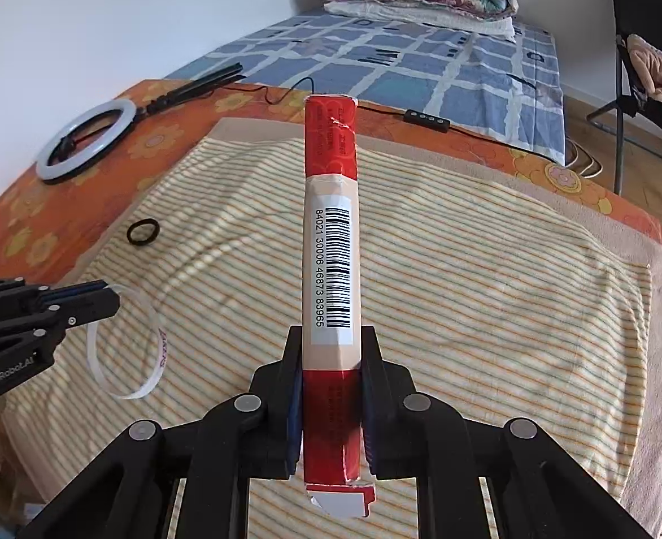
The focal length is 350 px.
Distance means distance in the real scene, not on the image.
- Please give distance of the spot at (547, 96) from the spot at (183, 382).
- ~796mm
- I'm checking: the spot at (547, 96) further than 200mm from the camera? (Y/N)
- Y
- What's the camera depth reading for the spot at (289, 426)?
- ~74mm
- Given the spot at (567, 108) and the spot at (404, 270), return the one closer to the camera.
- the spot at (404, 270)
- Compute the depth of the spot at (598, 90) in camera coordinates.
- ~1053mm
